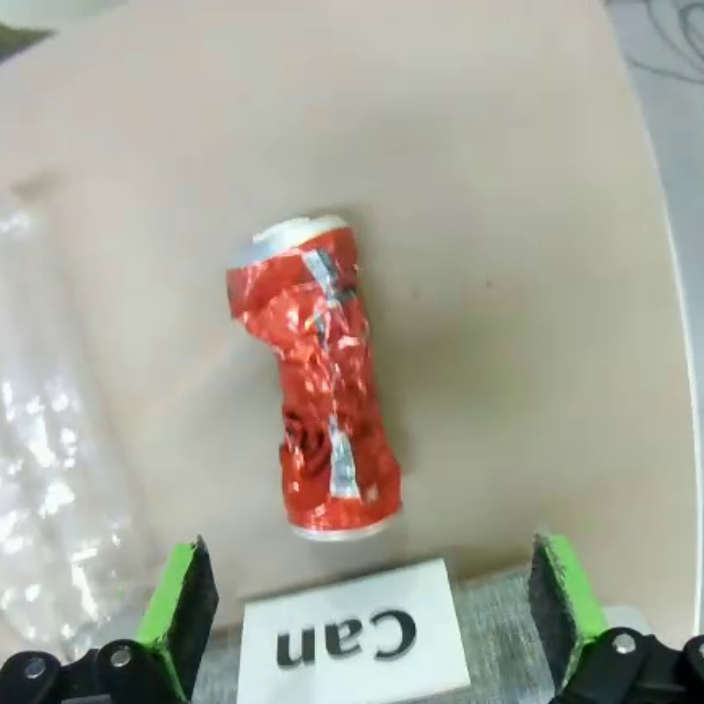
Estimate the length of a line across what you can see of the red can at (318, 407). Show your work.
Real size ≈ 12.7 cm
Edges: (282, 223), (344, 538)
Size in pixels = √((344 − 282)² + (538 − 223)²) = 321 px
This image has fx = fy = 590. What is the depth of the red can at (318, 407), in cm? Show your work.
Depth = focal length × real size / size in pixels = 590 × 12.7 / 321 = 23.3 cm
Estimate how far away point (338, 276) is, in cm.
21.4
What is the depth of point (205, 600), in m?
0.13
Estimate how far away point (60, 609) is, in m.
0.31
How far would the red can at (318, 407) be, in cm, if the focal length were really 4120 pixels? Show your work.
Depth = focal length × real size / size in pixels = 4120 × 12.7 / 321 = 163.0 cm
